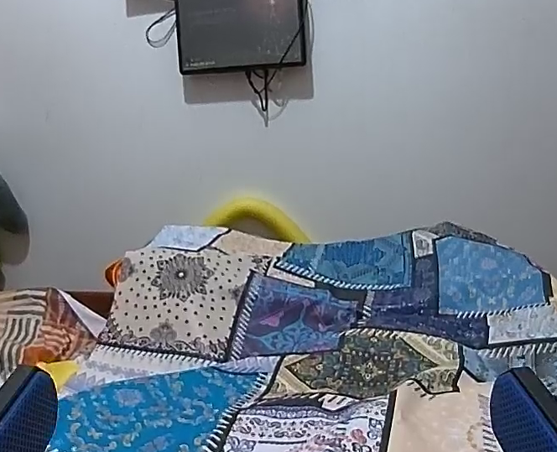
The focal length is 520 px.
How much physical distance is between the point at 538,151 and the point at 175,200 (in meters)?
1.227

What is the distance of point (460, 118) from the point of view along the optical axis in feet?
5.084

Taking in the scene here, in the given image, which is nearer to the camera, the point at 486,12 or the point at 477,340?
the point at 477,340

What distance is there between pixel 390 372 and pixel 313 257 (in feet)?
1.314

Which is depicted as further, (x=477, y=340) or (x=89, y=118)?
(x=89, y=118)

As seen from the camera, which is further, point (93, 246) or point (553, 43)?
point (93, 246)

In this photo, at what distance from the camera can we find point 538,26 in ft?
4.687

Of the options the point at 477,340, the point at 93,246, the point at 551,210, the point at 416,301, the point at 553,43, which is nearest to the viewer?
the point at 477,340

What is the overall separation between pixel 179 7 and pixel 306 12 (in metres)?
0.389

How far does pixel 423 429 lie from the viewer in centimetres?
44.6

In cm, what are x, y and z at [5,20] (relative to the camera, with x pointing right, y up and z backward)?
(-100.3, 76.2, -161.9)

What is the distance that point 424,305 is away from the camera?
829mm

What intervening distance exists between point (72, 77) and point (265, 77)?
0.678 m

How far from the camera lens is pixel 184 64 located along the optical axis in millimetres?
1532

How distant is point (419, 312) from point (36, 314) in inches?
35.09

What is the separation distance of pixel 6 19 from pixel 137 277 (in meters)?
1.365

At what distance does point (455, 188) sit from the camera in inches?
63.66

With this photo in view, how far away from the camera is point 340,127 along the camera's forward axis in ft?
5.273

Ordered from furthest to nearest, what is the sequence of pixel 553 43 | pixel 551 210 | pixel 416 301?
pixel 551 210
pixel 553 43
pixel 416 301

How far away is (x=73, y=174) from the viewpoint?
1.754 metres

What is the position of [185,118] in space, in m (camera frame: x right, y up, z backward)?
(-0.302, 0.351, -1.656)

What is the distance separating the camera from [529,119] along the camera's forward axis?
1.518 metres

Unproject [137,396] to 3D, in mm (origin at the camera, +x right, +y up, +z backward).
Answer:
(-161, -195, -558)
